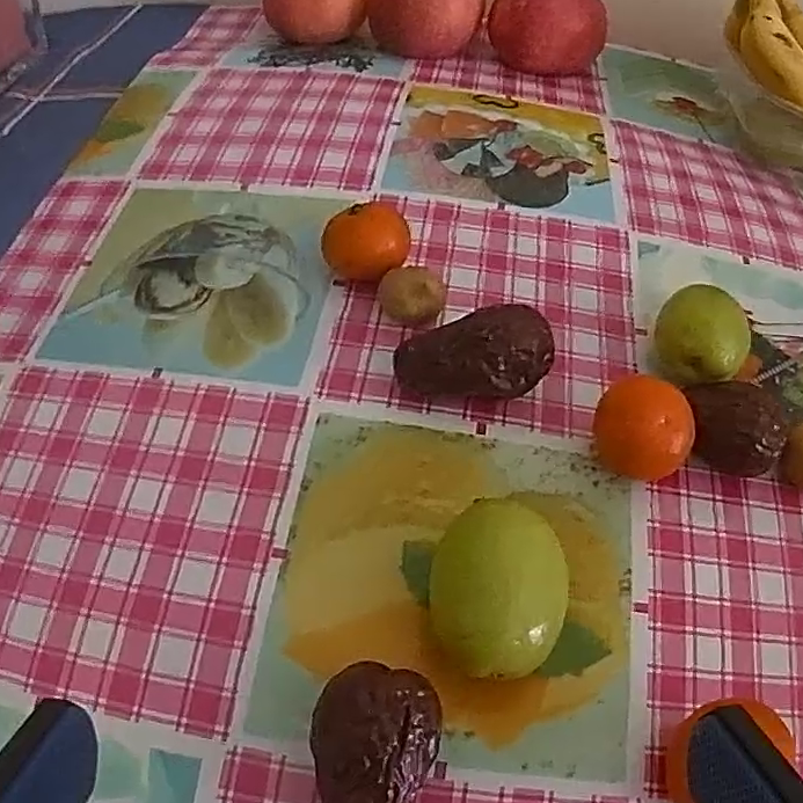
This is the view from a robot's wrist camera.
[request] I'd like to know the width of the green fruit.
[reply] 4.0 centimetres
[request] Report the depth value at the dark avocado.
[reply] 16.8 centimetres
[request] How far into the scene is the green fruit, counting from the camera?
[reply] 19.0 centimetres
